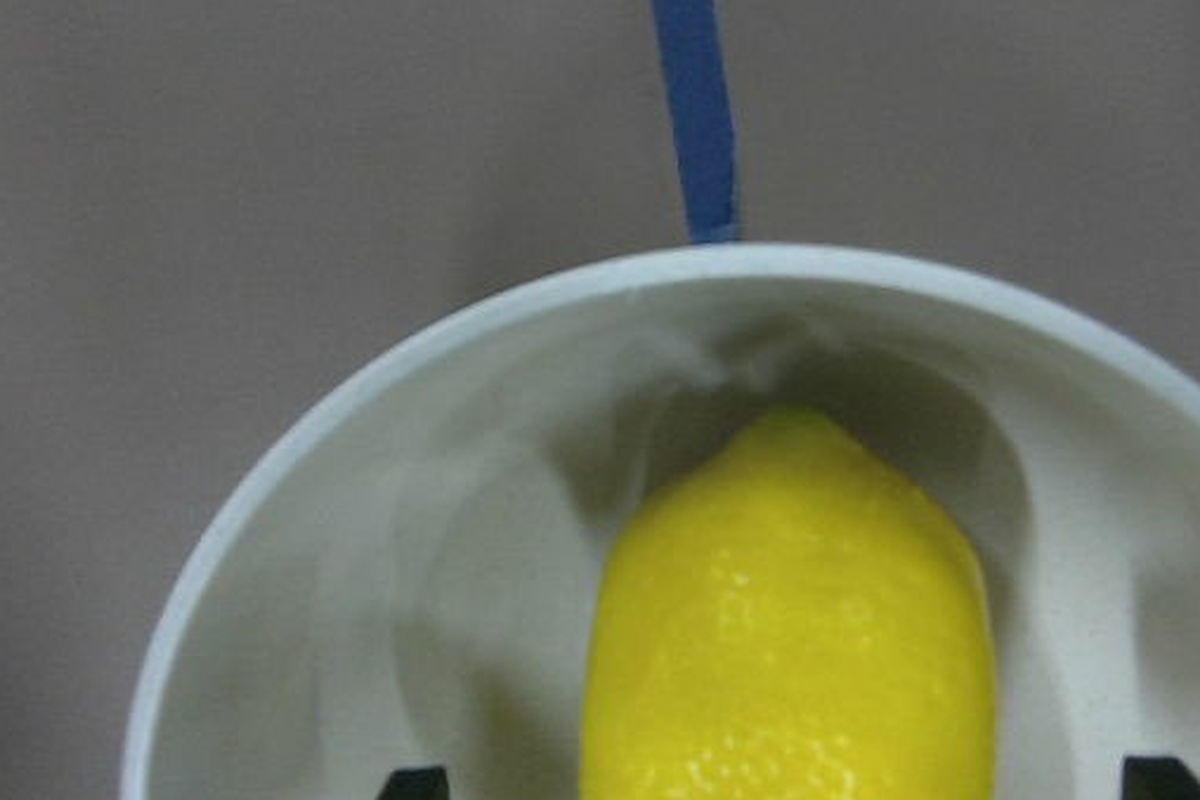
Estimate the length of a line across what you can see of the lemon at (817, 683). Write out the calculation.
True span ≈ 5.5 cm
Edge pixels: (587, 683), (993, 683)
Span in the image = 993 - 587 = 406 px
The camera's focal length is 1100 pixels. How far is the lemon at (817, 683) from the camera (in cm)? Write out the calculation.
Distance from the camera = focal length × true span / span in the image = 1100 × 5.5 / 406 = 14.9 cm
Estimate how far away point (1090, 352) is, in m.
0.159
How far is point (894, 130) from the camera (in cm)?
17.6
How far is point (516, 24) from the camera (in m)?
0.176
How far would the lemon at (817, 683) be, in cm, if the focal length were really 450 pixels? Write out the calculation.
Distance from the camera = focal length × true span / span in the image = 450 × 5.5 / 406 = 6.1 cm
